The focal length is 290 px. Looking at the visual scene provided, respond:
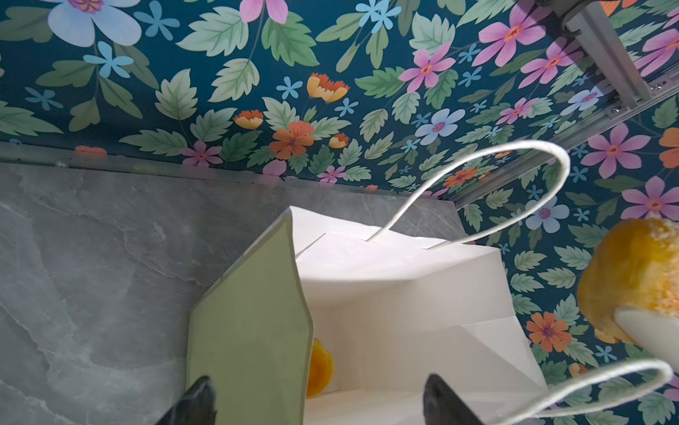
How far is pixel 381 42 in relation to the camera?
35.3 cm

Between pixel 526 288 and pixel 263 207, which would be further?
pixel 526 288

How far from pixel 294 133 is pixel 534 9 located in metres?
0.34

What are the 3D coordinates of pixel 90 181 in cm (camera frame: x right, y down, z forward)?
(-29.9, -3.4, 32.7)

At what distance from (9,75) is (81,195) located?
0.391 feet

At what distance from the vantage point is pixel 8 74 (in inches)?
10.03

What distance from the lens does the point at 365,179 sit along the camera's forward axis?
0.63m

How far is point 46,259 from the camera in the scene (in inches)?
10.78

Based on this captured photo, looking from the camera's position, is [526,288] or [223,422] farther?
[526,288]

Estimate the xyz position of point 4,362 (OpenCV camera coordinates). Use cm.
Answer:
(-29.8, 12.4, 22.8)

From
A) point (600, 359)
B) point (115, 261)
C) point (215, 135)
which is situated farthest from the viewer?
point (600, 359)

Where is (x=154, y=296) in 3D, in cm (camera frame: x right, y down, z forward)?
(-21.6, 9.2, 31.6)

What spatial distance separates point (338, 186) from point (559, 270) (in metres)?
0.56

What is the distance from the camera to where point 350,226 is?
0.18 metres

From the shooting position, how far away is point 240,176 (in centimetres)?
47.1

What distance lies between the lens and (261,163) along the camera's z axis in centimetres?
48.1

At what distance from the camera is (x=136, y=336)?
291 mm

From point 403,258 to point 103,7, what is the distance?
0.32 meters

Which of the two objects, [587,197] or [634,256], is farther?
[587,197]

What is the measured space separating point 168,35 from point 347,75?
8.03 inches

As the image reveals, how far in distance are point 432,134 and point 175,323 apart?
50.7 centimetres

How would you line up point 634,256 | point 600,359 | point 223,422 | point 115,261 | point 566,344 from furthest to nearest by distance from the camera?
point 566,344 → point 600,359 → point 115,261 → point 634,256 → point 223,422

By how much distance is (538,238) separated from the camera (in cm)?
73.9
